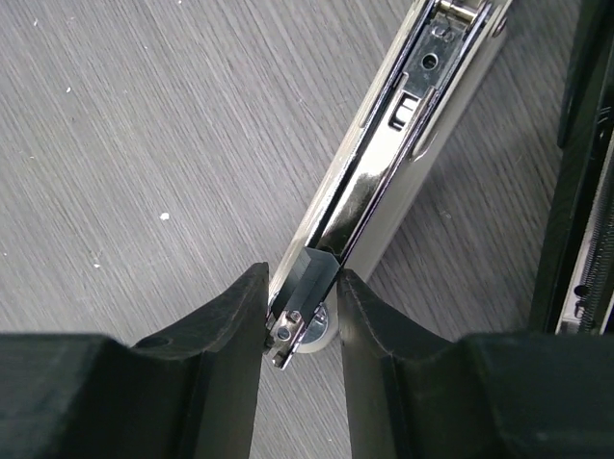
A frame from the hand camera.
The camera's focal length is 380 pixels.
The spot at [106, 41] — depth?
0.174 metres.
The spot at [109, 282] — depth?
0.216 metres.
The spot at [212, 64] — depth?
0.159 metres.
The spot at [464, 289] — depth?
0.148 metres.
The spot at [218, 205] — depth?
0.177 metres.
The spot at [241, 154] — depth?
0.166 metres.
